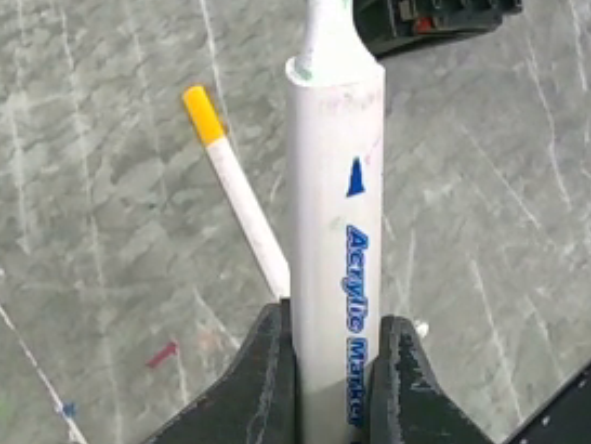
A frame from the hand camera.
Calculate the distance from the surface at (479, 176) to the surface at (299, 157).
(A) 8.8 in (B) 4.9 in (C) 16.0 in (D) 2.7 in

(C)

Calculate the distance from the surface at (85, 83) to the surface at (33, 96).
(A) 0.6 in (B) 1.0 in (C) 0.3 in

(B)

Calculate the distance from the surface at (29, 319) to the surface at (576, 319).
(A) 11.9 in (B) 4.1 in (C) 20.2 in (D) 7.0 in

(A)

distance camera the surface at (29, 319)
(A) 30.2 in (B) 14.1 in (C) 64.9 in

(B)

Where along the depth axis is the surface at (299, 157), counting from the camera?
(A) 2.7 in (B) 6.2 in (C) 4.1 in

(C)

